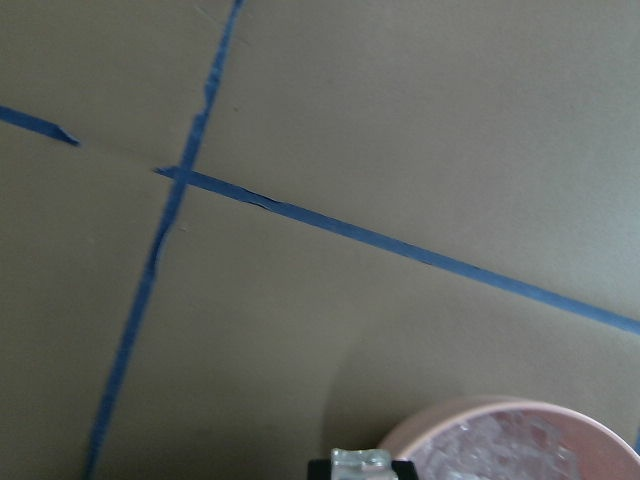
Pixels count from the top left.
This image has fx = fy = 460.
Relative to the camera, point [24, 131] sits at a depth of 32 centimeters.
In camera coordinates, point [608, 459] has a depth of 29 centimeters.
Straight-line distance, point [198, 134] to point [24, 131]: 12 centimeters.
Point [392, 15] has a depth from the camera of 35 centimeters.
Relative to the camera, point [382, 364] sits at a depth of 35 centimeters.
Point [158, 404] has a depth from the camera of 33 centimeters.
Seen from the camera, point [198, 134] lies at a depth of 34 centimeters.
